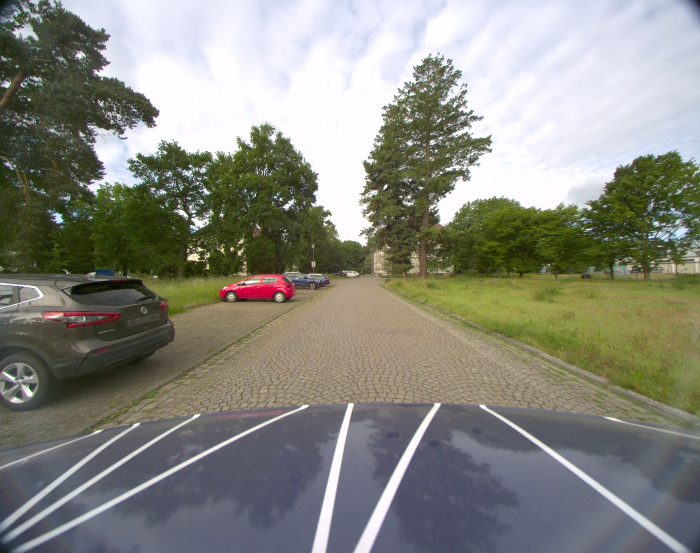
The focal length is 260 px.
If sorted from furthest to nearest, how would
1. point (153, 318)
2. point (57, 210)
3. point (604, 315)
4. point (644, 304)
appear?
point (57, 210)
point (644, 304)
point (604, 315)
point (153, 318)

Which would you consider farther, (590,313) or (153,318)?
(590,313)

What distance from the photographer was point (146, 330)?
397cm

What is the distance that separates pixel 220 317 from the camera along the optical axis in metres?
9.84

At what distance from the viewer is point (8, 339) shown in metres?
2.91

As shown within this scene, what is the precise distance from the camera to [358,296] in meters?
16.1

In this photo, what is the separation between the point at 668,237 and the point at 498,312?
85.1 feet

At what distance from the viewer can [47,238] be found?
18392 mm

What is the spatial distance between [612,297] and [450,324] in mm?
11975

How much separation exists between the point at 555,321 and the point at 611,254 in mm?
25031

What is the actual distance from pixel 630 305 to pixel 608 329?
6.18 meters

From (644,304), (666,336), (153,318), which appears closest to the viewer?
(153,318)

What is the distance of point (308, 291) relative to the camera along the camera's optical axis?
74.1 feet

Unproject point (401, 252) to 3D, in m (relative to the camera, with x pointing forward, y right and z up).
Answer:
(35.63, 7.23, 3.34)

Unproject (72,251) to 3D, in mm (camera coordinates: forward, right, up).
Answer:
(40239, -43261, 3823)

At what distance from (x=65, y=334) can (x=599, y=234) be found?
40.6m

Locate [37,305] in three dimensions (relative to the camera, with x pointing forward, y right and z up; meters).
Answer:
(3.15, -3.82, -0.35)

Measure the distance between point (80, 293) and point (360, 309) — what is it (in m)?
8.86

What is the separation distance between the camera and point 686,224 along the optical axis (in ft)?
64.8

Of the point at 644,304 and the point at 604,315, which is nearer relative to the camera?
the point at 604,315

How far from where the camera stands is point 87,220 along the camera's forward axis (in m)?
41.1

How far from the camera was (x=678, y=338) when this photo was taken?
6.00 metres

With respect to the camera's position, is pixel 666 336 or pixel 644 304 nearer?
pixel 666 336
